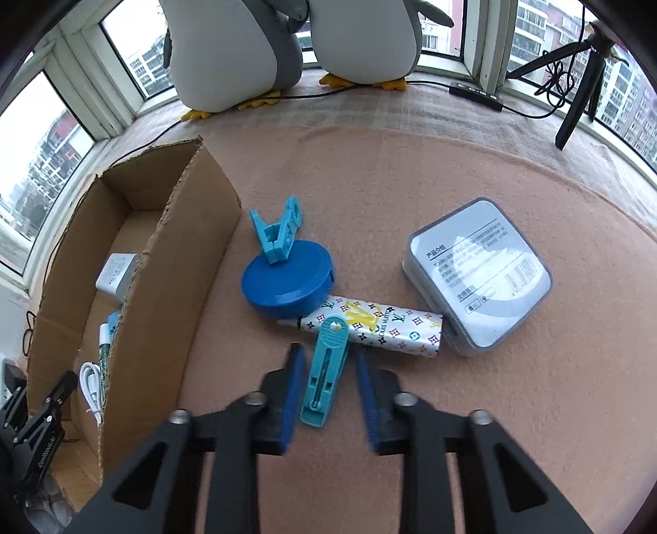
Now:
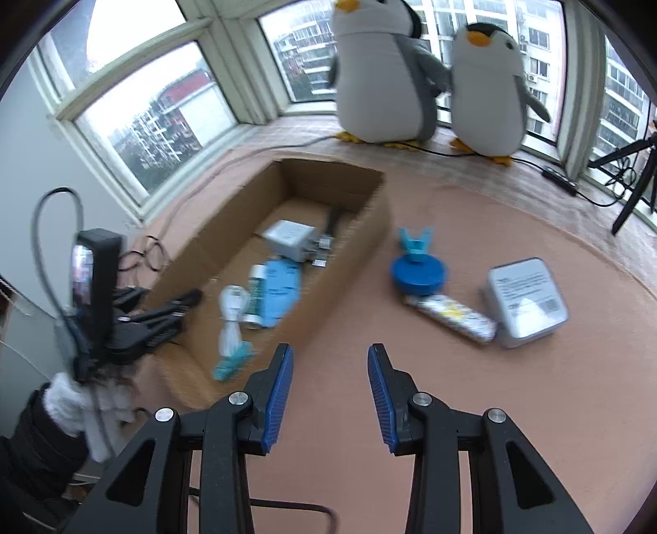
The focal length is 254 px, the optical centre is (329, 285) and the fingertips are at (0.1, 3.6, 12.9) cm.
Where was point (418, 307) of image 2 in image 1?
[302, 326]
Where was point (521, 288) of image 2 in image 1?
[471, 258]
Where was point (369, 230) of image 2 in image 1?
[189, 231]
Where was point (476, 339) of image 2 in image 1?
[413, 351]
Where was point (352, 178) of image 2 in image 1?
[169, 163]
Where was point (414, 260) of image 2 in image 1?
[273, 260]
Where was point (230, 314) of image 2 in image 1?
[93, 403]
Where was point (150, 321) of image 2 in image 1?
[32, 435]
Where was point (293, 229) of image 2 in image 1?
[116, 265]
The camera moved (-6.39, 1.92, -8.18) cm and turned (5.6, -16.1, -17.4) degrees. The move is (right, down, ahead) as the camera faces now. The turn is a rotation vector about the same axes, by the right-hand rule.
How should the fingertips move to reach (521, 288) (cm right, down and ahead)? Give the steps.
Match in image 1: (471, 258)
Lens distortion: too large to triangulate
Estimated depth ~ 17.0 cm
Right of the camera ~ 16.2 cm
Down from the camera ~ 0.3 cm
From the fingertips = (right, down, depth) - fingertips = (16.2, 0.3, 17.0) - (0.1, 3.6, 12.9) = (16.1, -3.3, 4.1) cm
Between the fingers? no
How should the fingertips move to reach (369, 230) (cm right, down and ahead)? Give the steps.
Match in image 1: (189, 231)
Lens distortion: too large to triangulate
Estimated depth ~ 21.6 cm
Right of the camera = (x - centre x) * depth / focal length = (369 - 329) * 21.6 / 254 = 3.4 cm
Down from the camera = (y - centre y) * depth / focal length = (230 - 285) * 21.6 / 254 = -4.7 cm
From the fingertips = (right, down, depth) - fingertips = (3.4, -4.7, 21.6) - (0.1, 3.6, 12.9) = (3.3, -8.3, 8.7) cm
Between the fingers? no
